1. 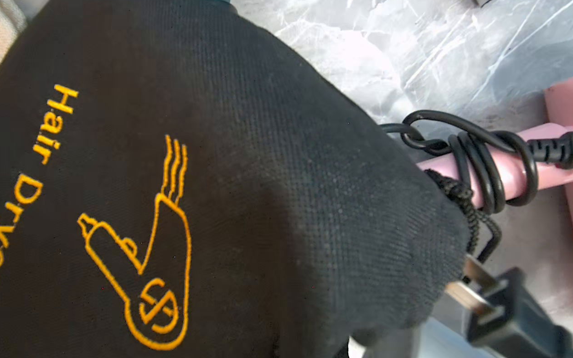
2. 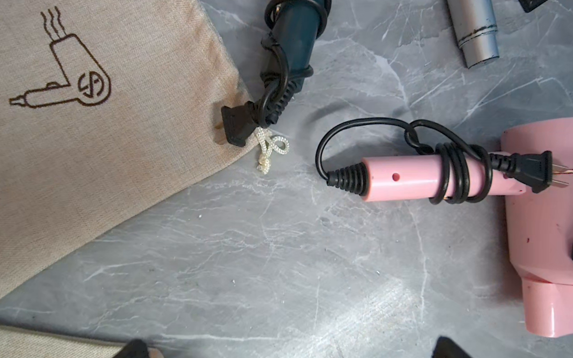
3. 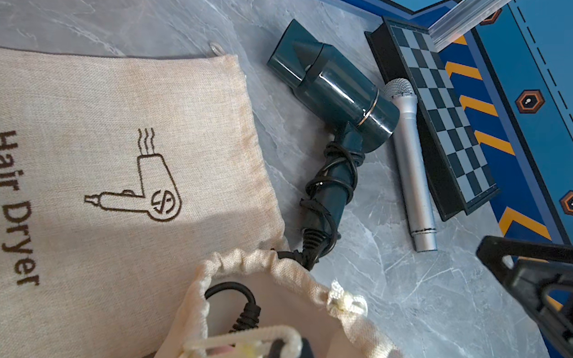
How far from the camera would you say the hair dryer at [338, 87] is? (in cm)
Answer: 32.8 centimeters
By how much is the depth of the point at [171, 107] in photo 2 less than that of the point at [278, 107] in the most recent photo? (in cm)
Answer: 11.4 centimeters
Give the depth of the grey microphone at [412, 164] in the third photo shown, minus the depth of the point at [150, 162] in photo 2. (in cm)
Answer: 19.3 centimeters
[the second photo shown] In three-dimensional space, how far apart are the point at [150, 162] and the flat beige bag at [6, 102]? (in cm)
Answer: 9.8 centimeters
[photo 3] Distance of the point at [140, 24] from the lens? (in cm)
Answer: 27.9 centimeters
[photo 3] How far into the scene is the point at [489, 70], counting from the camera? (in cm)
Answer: 64.6 centimeters
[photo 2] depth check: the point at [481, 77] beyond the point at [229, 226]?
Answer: yep
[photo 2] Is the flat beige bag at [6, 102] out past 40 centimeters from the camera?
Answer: nope
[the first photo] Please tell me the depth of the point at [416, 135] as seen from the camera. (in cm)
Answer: 18.4 centimeters
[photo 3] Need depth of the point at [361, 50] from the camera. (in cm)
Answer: 49.1 centimeters
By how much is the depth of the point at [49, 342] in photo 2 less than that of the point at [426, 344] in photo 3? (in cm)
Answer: 16.3 centimeters
